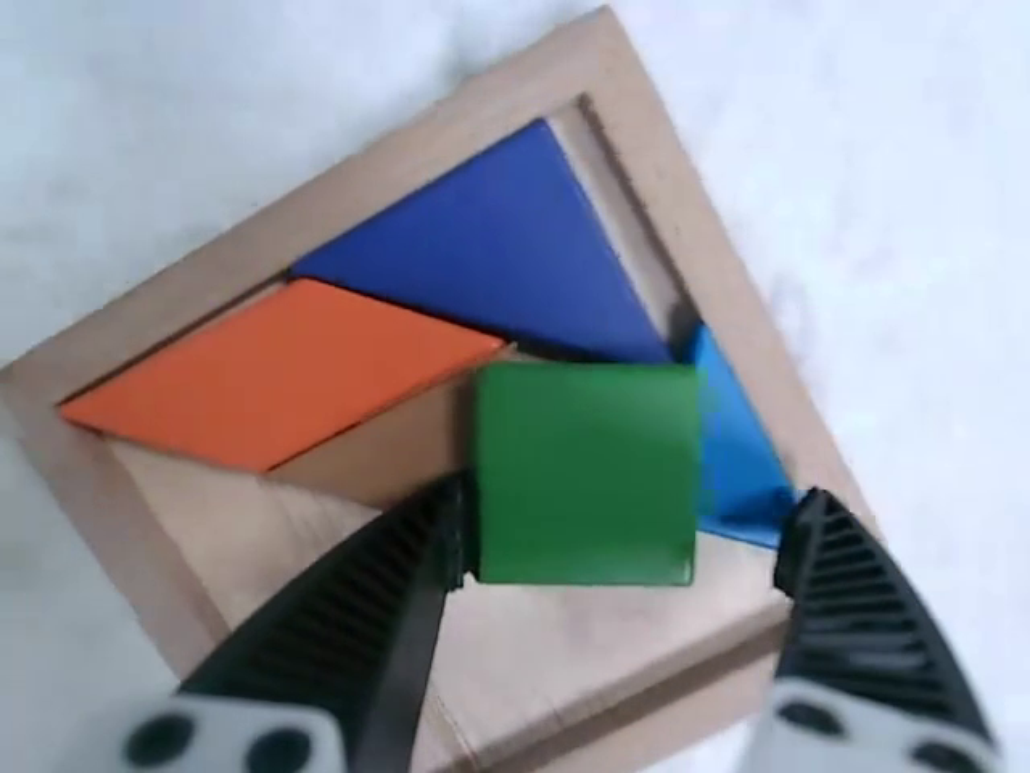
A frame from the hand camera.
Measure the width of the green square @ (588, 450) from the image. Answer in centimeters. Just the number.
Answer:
3.9
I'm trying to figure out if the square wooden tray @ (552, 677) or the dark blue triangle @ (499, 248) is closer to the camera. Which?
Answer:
dark blue triangle
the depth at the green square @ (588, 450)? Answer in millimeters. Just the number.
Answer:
128
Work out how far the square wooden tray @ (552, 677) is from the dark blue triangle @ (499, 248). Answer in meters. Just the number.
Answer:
0.087
